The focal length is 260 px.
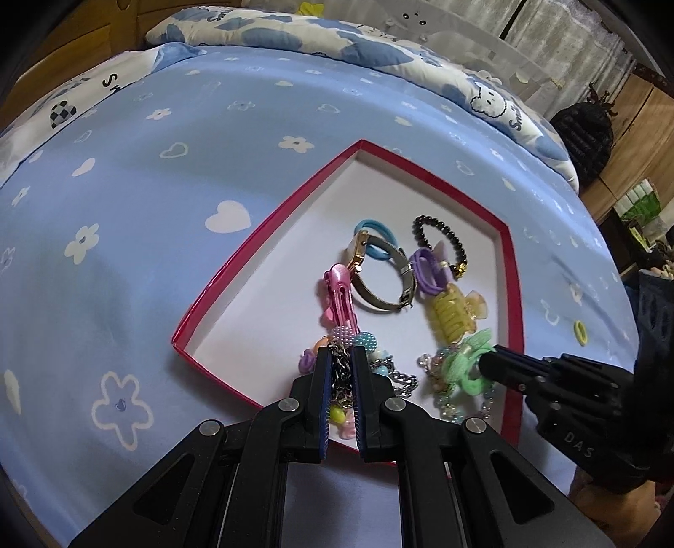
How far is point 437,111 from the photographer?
1.774ft

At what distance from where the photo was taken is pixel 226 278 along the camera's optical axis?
138mm

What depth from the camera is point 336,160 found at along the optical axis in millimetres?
229

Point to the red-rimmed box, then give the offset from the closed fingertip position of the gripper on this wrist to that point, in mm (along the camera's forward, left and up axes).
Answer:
[261,236], offset (30, 51, 68)

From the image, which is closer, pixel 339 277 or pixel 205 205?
pixel 339 277

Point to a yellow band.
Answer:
[580,332]

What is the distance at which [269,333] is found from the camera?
0.491ft

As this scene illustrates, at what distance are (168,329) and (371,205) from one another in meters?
0.205

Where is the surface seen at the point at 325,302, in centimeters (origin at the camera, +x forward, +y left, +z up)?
(17.3, 1.0, -0.9)

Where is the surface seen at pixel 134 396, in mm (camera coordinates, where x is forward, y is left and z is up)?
(101, 115, -60)

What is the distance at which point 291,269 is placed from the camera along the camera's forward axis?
179 millimetres

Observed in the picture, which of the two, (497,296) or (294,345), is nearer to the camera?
(294,345)

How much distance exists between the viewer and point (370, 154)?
0.918 ft

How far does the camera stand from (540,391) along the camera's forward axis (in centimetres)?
10.8

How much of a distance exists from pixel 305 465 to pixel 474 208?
0.311m

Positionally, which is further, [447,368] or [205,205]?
[205,205]

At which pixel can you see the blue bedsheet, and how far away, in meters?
(169, 190), 0.189 meters

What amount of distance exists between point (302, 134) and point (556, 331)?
0.412 metres

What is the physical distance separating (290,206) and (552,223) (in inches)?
22.34

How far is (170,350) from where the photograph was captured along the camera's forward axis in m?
0.123
